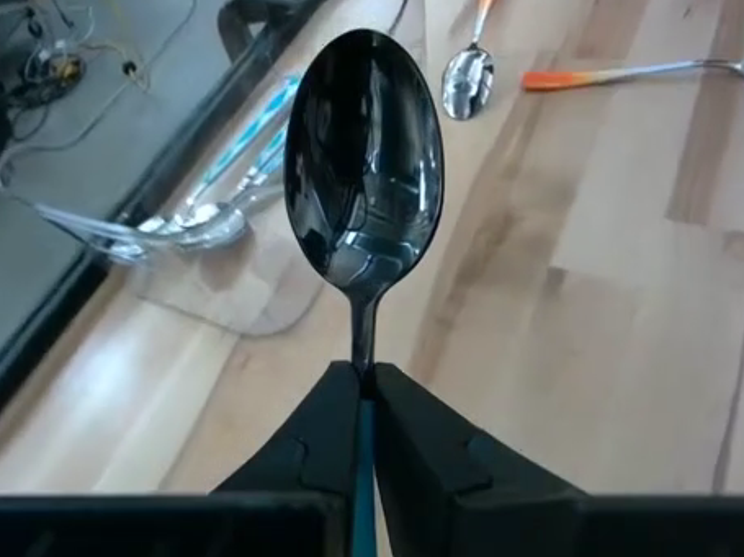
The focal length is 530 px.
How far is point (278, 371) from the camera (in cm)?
28.9
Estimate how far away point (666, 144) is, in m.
0.295
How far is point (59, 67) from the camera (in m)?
2.589
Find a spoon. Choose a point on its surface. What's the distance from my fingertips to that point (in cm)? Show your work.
Where the fingertips would meet: at (364, 384), depth ≈ 11.0 cm
Spoon: at (363, 165), depth ≈ 11.1 cm
Ahead = object depth - fingertip depth = 11.1 - 11.0 = 0.1 cm
Right of the fingertips ≈ 0.0 cm
Down from the fingertips ≈ -4.6 cm
Straight-line distance = √(ahead² + right² + down²) = √(0.1² + 0.0² + (-4.6)²) = 4.6 cm
